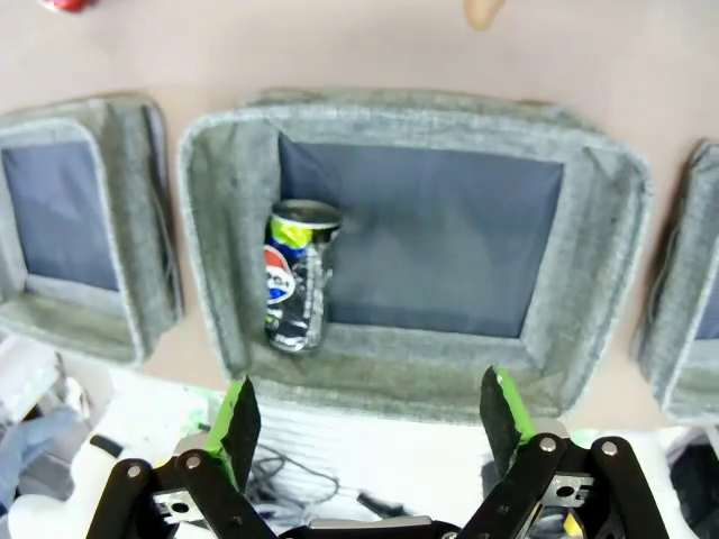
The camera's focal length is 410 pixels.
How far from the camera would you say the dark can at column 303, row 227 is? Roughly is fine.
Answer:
Close to 10 in.
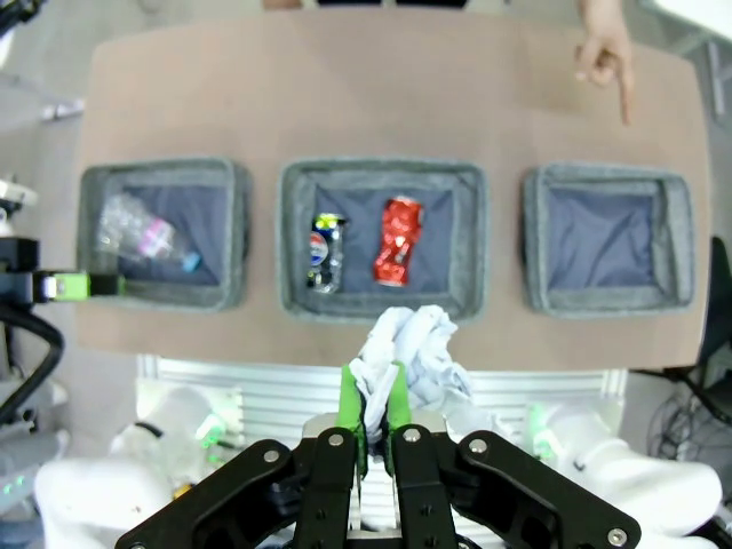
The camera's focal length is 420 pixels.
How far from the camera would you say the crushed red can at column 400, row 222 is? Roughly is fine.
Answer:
Close to 23 in.
